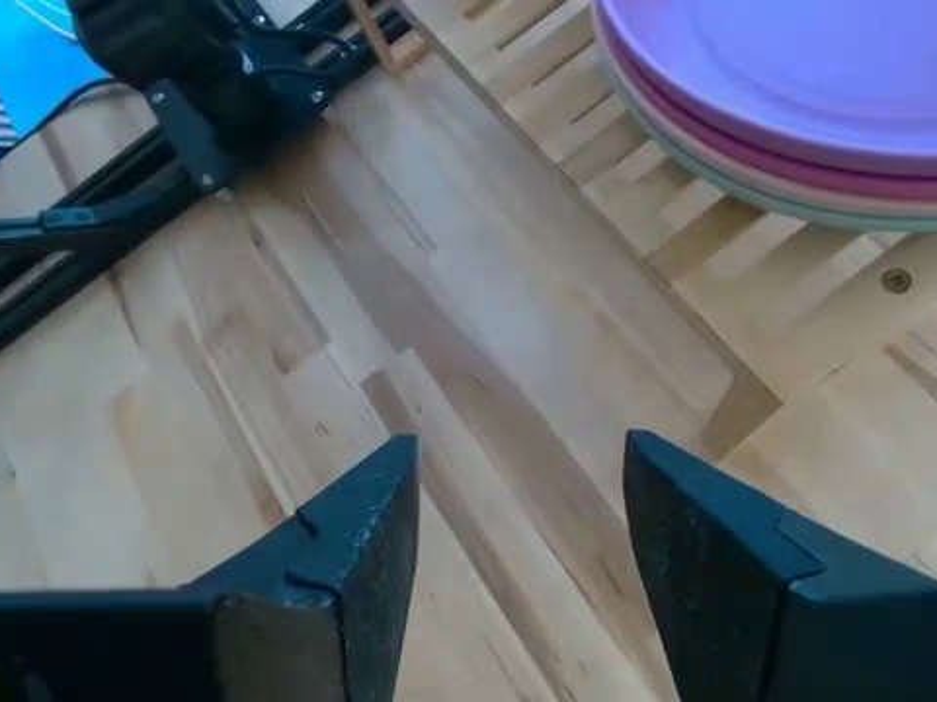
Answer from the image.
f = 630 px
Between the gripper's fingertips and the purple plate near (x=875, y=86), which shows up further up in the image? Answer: the purple plate near (x=875, y=86)
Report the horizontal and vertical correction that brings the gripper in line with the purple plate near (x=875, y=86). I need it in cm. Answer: 11.0 right, then 6.4 up
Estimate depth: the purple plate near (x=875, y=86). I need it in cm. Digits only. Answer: 18.5
